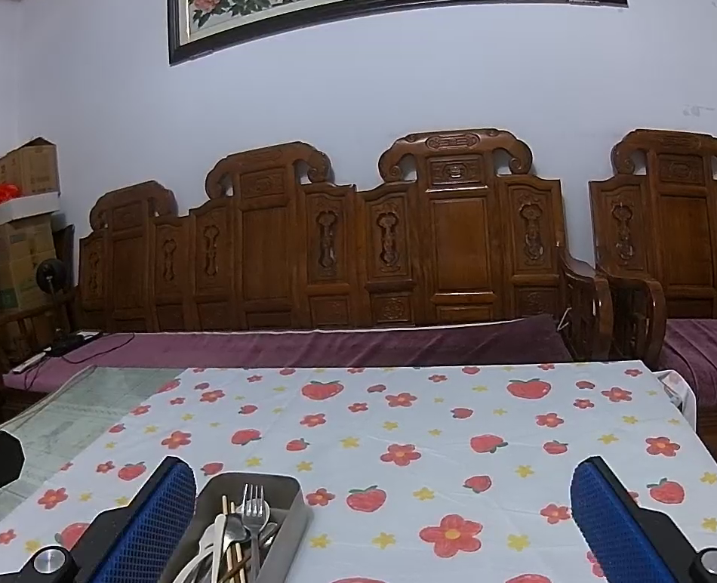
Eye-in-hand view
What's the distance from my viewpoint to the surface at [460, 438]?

~0.65 meters

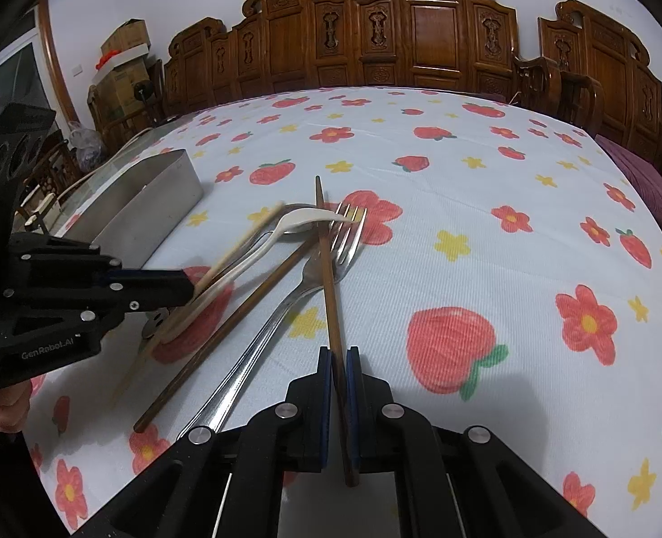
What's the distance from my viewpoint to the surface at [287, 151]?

~0.31 meters

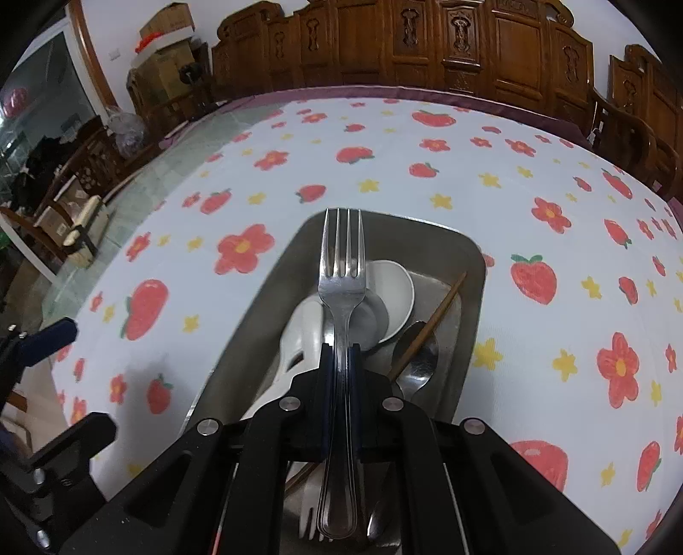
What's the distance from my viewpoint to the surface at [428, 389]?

~0.15 meters

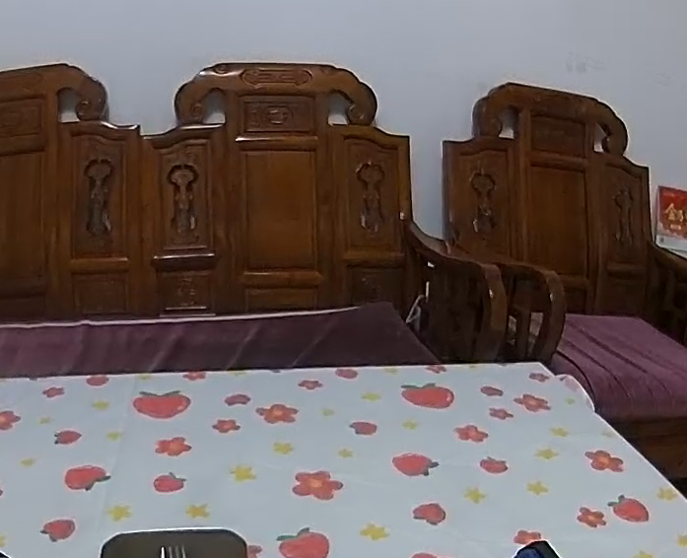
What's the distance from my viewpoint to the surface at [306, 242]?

~1.57 meters

